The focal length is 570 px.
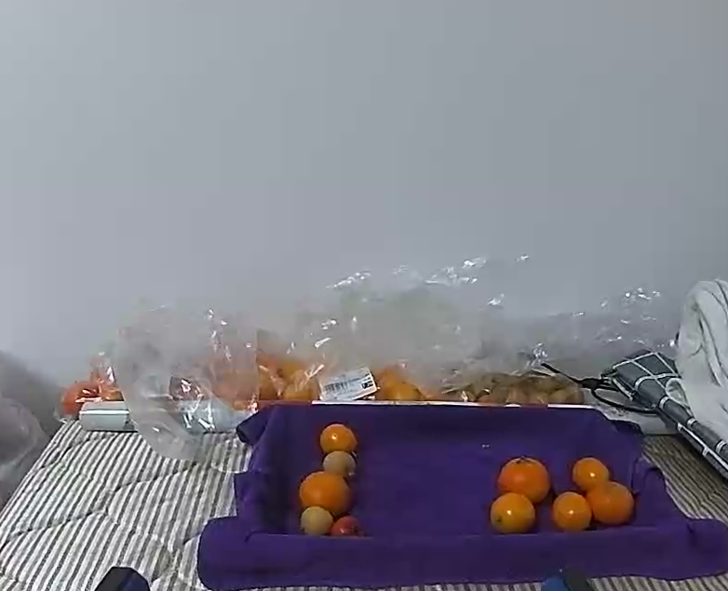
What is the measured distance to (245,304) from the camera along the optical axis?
673 mm

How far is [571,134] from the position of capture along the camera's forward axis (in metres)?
0.648

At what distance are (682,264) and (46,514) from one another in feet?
2.631

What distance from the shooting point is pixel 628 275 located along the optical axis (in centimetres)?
70.2

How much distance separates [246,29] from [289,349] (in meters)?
0.368

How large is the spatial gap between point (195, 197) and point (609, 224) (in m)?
0.500

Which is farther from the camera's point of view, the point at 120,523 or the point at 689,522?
the point at 120,523

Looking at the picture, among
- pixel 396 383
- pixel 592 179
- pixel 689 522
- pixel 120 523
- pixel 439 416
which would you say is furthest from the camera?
pixel 592 179

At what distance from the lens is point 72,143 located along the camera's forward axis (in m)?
0.602

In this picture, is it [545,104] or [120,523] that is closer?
[120,523]

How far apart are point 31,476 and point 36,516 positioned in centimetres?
7.8

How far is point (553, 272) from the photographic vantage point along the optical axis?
68.9cm

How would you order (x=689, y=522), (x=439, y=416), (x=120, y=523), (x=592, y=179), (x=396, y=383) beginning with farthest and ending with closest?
(x=592, y=179), (x=396, y=383), (x=439, y=416), (x=120, y=523), (x=689, y=522)

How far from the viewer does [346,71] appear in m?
0.611

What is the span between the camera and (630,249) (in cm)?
69.2

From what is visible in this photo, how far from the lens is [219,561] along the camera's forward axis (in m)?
0.337

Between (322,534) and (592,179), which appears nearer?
(322,534)

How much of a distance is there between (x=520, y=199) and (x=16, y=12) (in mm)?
655

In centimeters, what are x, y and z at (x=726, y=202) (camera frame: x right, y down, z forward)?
(50.1, -15.7, 68.4)

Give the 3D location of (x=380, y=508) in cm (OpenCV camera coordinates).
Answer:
(1.3, 16.8, 43.1)

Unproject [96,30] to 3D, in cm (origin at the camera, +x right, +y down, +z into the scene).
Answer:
(-30.0, -32.6, 56.8)

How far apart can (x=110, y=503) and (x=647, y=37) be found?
79.2cm

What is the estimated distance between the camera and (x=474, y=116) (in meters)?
0.635
